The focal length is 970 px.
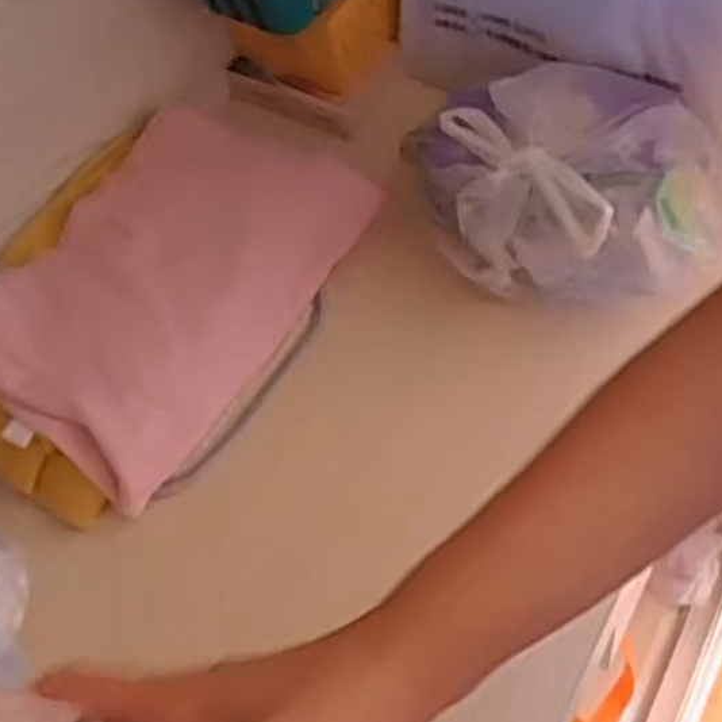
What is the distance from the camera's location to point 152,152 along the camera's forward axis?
71.5 cm

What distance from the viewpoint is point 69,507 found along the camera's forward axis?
2.197ft

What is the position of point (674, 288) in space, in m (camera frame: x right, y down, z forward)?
(0.219, -0.051, 0.656)

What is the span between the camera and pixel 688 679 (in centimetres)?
129.4

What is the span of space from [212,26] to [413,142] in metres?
0.214

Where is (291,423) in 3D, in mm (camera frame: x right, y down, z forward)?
(-47, 42, 698)

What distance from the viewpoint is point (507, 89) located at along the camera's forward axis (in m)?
0.658

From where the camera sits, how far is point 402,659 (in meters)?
0.354

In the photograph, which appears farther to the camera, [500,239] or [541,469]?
[500,239]

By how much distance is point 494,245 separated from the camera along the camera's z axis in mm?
658

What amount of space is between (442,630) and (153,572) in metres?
0.328

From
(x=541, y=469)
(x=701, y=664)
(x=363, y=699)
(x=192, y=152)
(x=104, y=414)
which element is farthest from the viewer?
(x=701, y=664)

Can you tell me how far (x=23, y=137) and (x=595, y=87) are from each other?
1.417 ft

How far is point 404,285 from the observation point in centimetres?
72.8

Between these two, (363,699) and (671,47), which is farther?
(671,47)

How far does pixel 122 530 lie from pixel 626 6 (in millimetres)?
495

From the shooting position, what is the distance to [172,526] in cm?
65.9

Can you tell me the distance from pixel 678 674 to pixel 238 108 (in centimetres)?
93.2

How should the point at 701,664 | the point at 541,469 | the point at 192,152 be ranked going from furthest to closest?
1. the point at 701,664
2. the point at 192,152
3. the point at 541,469

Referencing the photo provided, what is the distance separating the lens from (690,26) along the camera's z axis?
2.152 feet

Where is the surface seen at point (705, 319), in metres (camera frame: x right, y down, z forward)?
(0.151, -0.018, 0.410)

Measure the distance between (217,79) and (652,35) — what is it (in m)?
0.383

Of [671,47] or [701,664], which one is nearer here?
[671,47]
